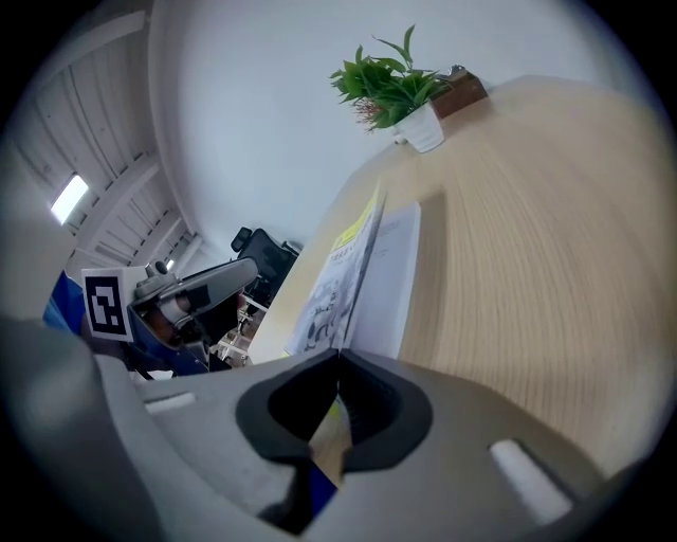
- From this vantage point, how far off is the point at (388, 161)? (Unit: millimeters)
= 488
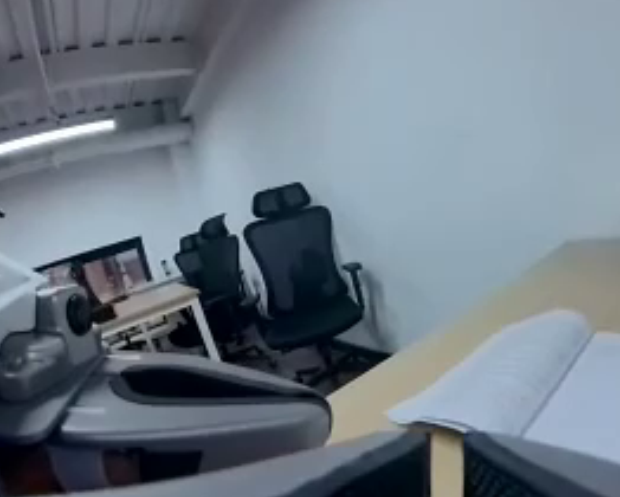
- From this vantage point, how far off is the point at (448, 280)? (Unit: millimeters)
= 1507
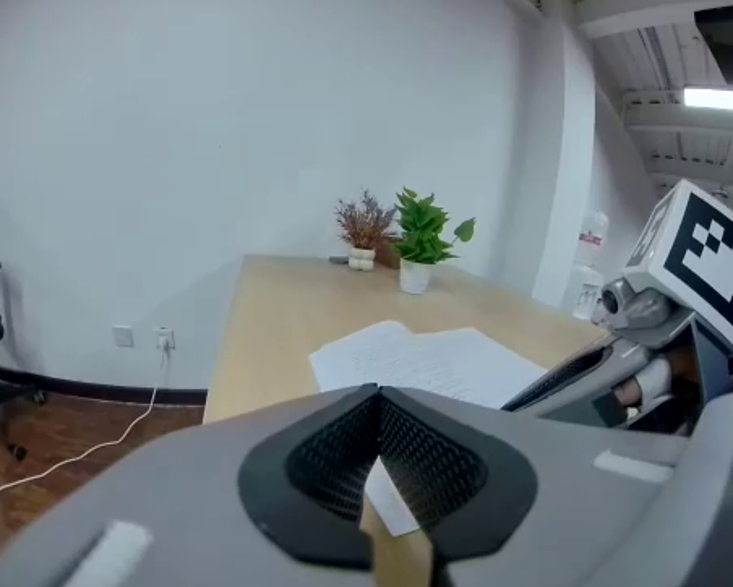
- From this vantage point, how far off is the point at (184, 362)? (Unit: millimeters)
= 938
